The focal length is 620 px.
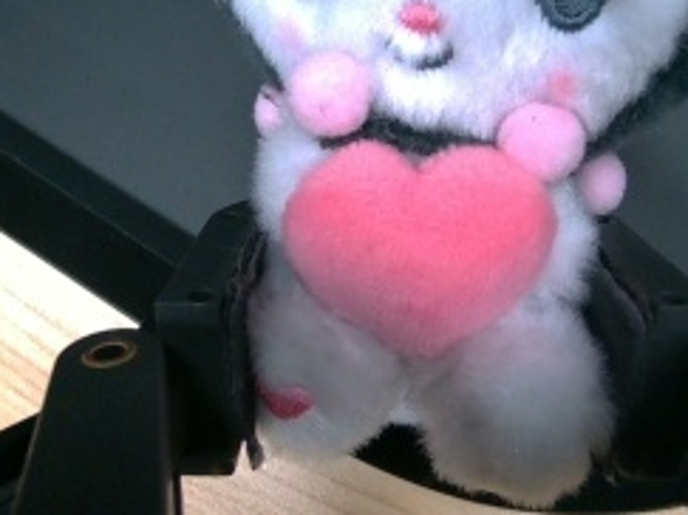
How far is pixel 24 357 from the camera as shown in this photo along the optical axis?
14.8 centimetres

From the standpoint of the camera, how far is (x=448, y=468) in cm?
8.4

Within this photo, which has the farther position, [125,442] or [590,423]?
[590,423]

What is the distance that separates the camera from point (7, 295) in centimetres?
14.7

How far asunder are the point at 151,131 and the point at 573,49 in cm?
9.5

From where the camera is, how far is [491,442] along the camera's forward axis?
0.079m

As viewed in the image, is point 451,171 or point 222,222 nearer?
point 451,171

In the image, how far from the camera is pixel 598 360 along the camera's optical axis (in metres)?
0.084

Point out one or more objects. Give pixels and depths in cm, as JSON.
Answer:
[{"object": "plush toy", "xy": [440, 171], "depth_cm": 7.5}]

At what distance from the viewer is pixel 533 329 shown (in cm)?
8.1

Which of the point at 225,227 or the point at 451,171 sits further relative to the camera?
the point at 225,227

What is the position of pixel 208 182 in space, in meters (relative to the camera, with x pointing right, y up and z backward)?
(-0.030, 0.017, -0.135)

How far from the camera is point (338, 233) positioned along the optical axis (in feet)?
0.251

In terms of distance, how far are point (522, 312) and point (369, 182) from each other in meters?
0.027

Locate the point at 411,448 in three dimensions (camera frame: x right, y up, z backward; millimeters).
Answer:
(13, -36, -116)

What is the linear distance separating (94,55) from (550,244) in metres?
0.108

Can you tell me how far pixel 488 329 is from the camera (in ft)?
0.264

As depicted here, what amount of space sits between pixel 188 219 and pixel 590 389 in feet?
0.299
